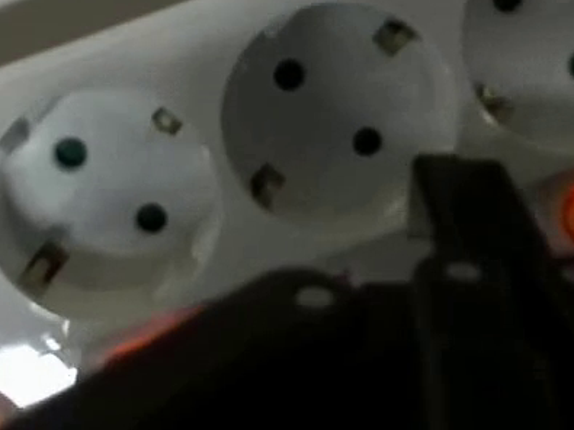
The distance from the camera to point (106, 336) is 18.3 cm.
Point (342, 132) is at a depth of 18.7 cm.
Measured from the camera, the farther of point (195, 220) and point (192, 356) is point (195, 220).
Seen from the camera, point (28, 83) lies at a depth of 17.0 cm.
